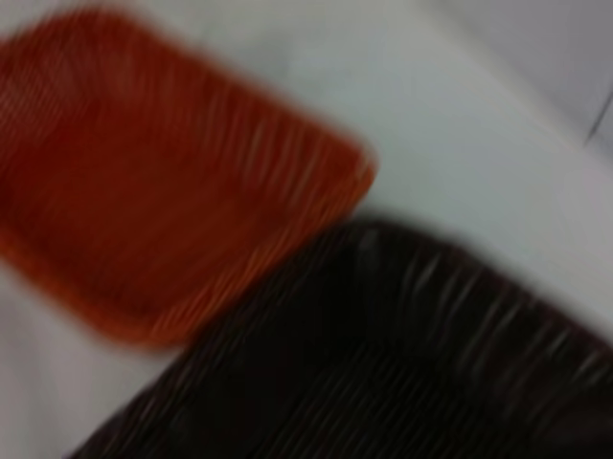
Point (267, 298) is how far from the camera? Tell me briefly.
Answer:
Estimated at 0.292 m.
Need depth of point (284, 93) from the camera. Tell me briefly.
Answer:
Maybe 0.531 m.
Work out how far point (193, 184) is from the camera's viewpoint. Answer in a sentence.
Answer:
The camera is 0.456 m from point (193, 184).
Pick the nearer of point (272, 207) and point (234, 400). Answer in a sentence.
Answer:
The closer one is point (234, 400).
